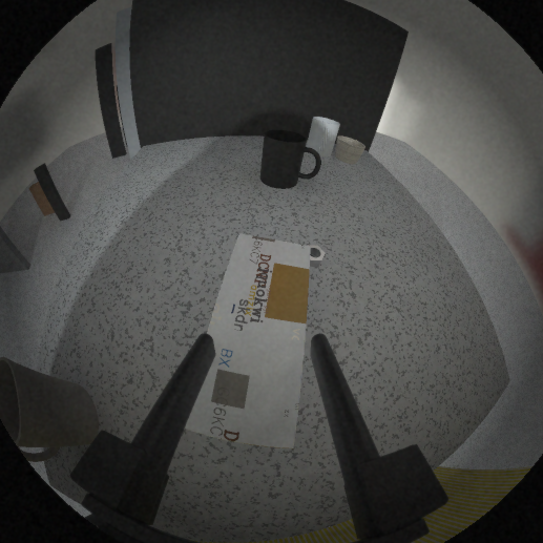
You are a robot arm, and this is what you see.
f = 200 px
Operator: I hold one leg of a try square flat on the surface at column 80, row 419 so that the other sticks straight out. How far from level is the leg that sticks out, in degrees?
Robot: 0 deg.
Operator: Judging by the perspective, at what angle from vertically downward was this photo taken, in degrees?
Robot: 35 deg.
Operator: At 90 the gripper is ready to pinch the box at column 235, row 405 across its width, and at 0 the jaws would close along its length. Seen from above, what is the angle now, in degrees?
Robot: 82 deg.
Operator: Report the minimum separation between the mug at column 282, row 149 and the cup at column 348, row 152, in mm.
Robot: 198 millimeters.
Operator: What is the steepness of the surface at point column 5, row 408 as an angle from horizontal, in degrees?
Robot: 90 deg.
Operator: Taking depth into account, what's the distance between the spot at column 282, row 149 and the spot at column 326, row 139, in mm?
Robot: 214 millimeters.
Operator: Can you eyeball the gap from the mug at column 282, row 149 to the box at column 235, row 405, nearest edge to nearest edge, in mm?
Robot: 172 millimeters.
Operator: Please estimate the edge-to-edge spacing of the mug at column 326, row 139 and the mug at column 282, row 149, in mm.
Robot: 138 millimeters.
